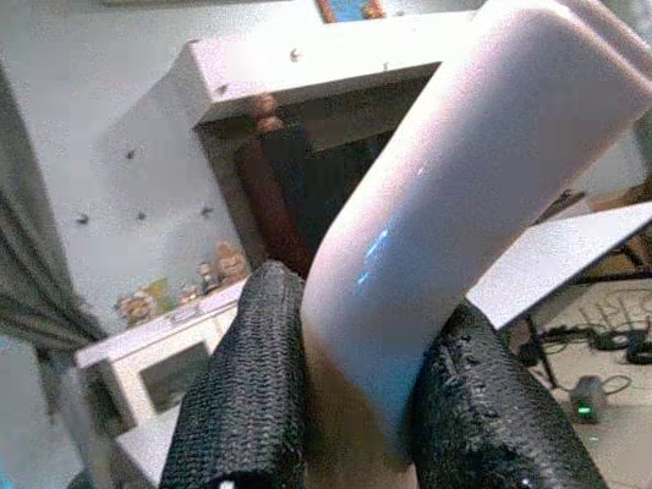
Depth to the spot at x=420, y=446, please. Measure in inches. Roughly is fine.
3 in.
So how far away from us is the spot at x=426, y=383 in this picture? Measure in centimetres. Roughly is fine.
7 cm.
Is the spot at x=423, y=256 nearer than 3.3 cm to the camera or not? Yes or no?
No.
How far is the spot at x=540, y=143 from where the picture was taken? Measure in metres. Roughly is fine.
0.06 m.
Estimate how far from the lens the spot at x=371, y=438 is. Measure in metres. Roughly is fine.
0.07 m.
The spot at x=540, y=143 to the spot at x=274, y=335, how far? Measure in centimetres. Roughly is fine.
4 cm.
